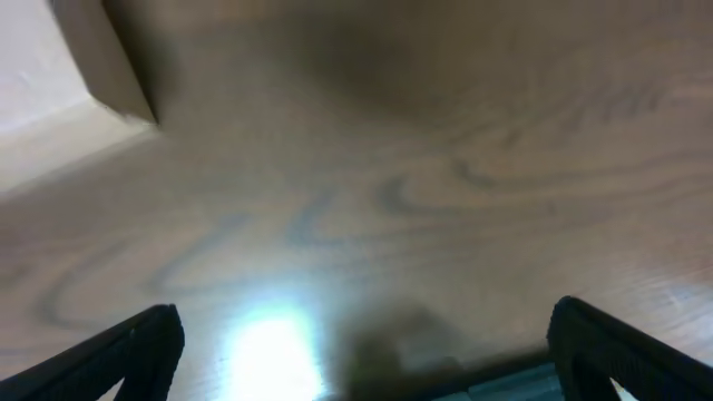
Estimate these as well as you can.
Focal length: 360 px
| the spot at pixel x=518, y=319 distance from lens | 350mm |
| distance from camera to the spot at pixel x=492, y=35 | 355mm |
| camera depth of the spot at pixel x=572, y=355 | 85mm |
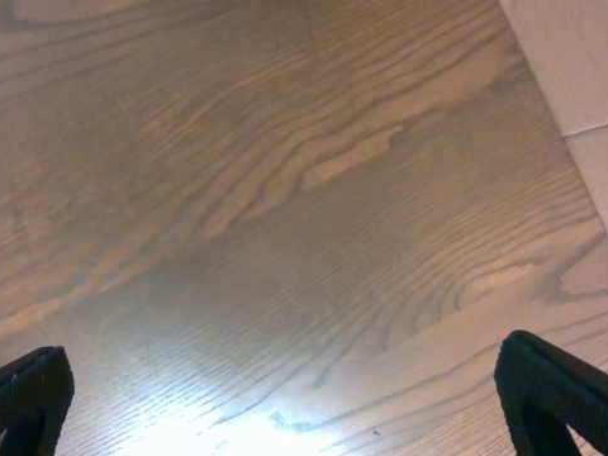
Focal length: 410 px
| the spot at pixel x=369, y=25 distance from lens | 422mm |
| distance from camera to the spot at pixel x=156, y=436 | 379mm |
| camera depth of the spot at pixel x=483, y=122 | 442mm |
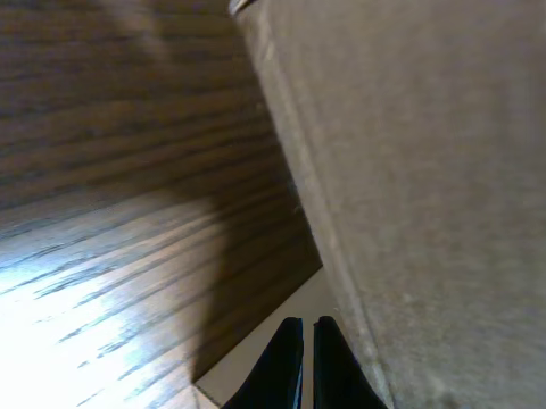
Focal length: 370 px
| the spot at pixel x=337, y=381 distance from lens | 61mm |
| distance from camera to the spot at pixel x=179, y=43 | 98mm |
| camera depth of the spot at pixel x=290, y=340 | 79mm |
